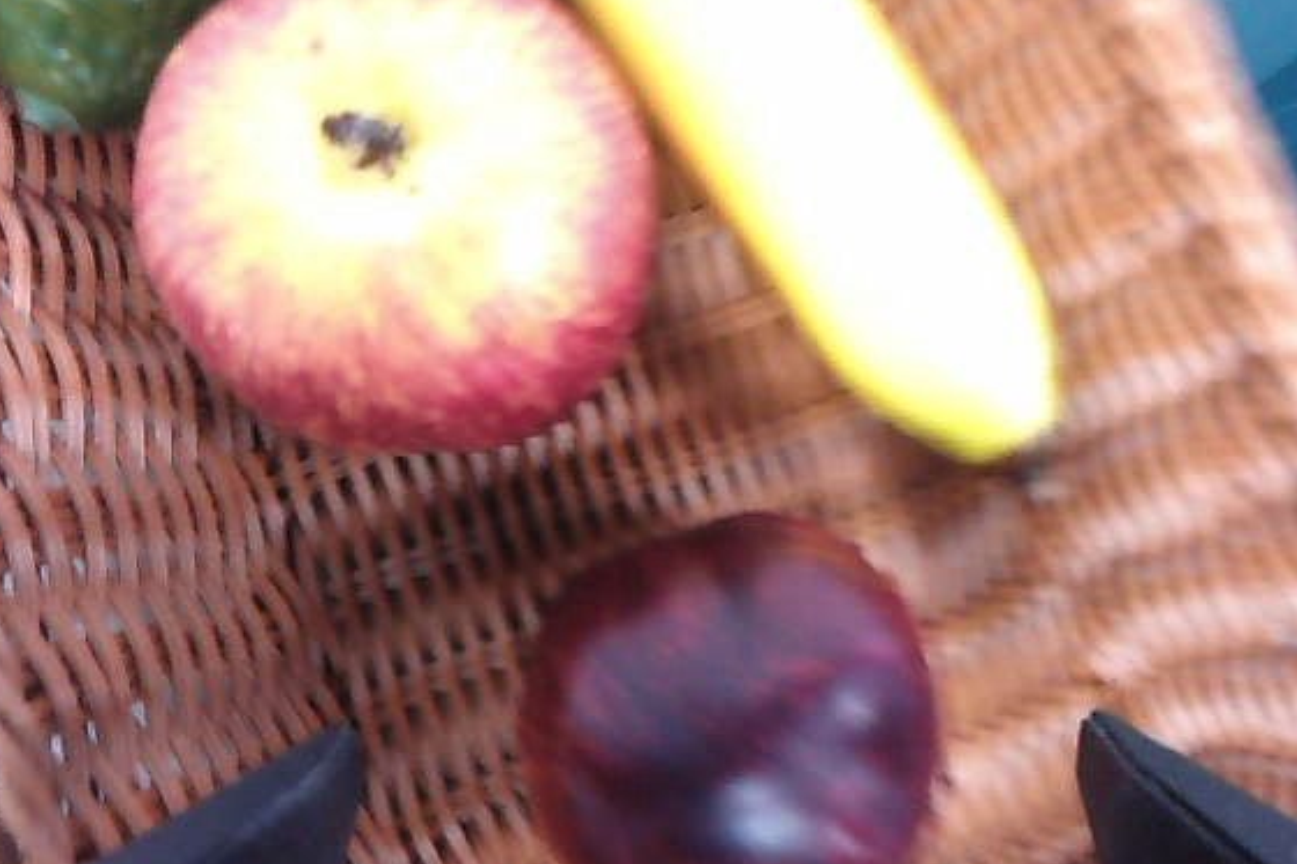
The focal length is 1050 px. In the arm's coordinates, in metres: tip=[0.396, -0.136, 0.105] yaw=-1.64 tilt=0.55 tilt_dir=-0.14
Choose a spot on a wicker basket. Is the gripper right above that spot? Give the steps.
Wicker basket: at (1170, 520)
Spot straight below the gripper: (731, 746)
Offset right in the picture ≈ 0.073 m
Offset up in the picture ≈ 0.034 m
Picture right, in the arm's axes = (cos(yaw), sin(yaw)) = (cos(-1.64), sin(-1.64)) = (-0.069, -0.998)
Picture up, in the arm's axes = (-sin(yaw), cos(yaw)) = (0.998, -0.069)
Move = offset right × picture right + offset up × picture up = 0.073 × (-0.069, -0.998) + 0.034 × (0.998, -0.069) = (0.029, -0.075) m
Goal = tip + move = (0.396, -0.136) + (0.029, -0.075) = (0.425, -0.211) m
Length of the move = √(0.029² + (-0.075)²) = 0.080 m
Lined up (within 0.02 m)? 0.080 ≥ 0.02, so no
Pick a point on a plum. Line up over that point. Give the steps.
Plum: at (730, 723)
Spot straight below the gripper: (731, 746)
Offset right in the picture ≈ 0.000 m
Offset up in the picture ≈ 0.003 m
Picture right, in the arm's axes = (cos(yaw), sin(yaw)) = (cos(-1.64), sin(-1.64)) = (-0.069, -0.998)
Picture up, in the arm's axes = (-sin(yaw), cos(yaw)) = (0.998, -0.069)
Move = offset right × picture right + offset up × picture up = 0.000 × (-0.069, -0.998) + 0.003 × (0.998, -0.069) = (0.003, 0.000) m
Goal = tip + move = (0.396, -0.136) + (0.003, 0.000) = (0.399, -0.136) m
Length of the move = √(0.003² + 0.000²) = 0.003 m
Lined up before the move (within 0.02 m)? 0.003 < 0.02, so yes
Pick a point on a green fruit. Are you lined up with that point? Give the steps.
Green fruit: at (82, 8)
Spot straight below the gripper: (731, 746)
Offset right in the picture ≈ -0.091 m
Offset up in the picture ≈ 0.103 m
Picture right, in the arm's axes = (cos(yaw), sin(yaw)) = (cos(-1.64), sin(-1.64)) = (-0.069, -0.998)
Picture up, in the arm's axes = (-sin(yaw), cos(yaw)) = (0.998, -0.069)
Move = offset right × picture right + offset up × picture up = -0.091 × (-0.069, -0.998) + 0.103 × (0.998, -0.069) = (0.109, 0.084) m
Goal = tip + move = (0.396, -0.136) + (0.109, 0.084) = (0.505, -0.052) m
Length of the move = √(0.109² + 0.084²) = 0.138 m
Lined up (within 0.02 m)? 0.138 ≥ 0.02, so no
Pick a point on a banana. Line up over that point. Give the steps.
Banana: at (811, 170)
Spot straight below the gripper: (731, 746)
Offset right in the picture ≈ 0.013 m
Offset up in the picture ≈ 0.084 m
Picture right, in the arm's axes = (cos(yaw), sin(yaw)) = (cos(-1.64), sin(-1.64)) = (-0.069, -0.998)
Picture up, in the arm's axes = (-sin(yaw), cos(yaw)) = (0.998, -0.069)
Move = offset right × picture right + offset up × picture up = 0.013 × (-0.069, -0.998) + 0.084 × (0.998, -0.069) = (0.083, -0.019) m
Goal = tip + move = (0.396, -0.136) + (0.083, -0.019) = (0.479, -0.155) m
Length of the move = √(0.083² + (-0.019)²) = 0.085 m
Lined up before the move (within 0.02 m)? 0.085 ≥ 0.02, so no
